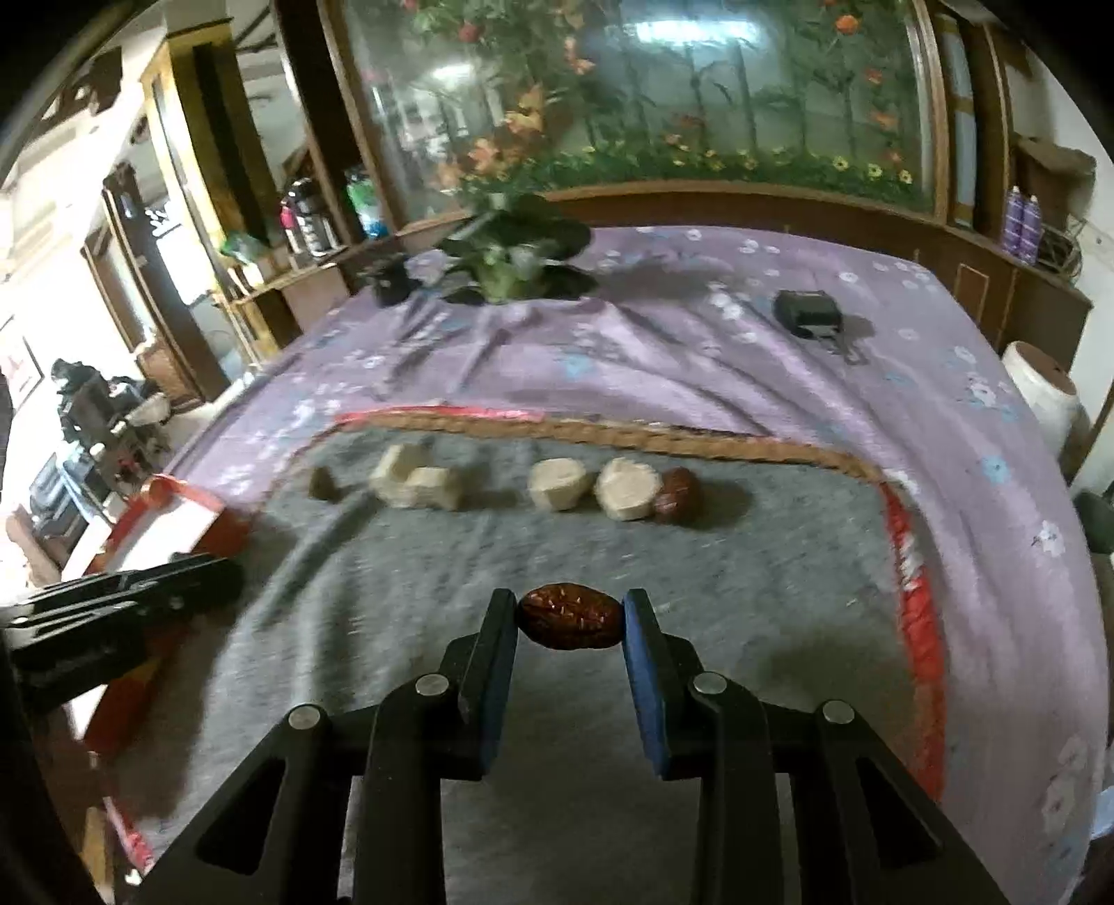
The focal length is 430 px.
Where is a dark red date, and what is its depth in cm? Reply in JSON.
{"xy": [562, 617], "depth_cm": 11.3}
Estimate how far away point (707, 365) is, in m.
0.27
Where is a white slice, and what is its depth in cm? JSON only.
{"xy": [628, 485], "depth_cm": 19.2}
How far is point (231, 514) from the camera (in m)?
0.23
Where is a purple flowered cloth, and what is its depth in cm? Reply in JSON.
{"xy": [679, 337], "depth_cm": 30.2}
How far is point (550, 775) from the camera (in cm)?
12.7
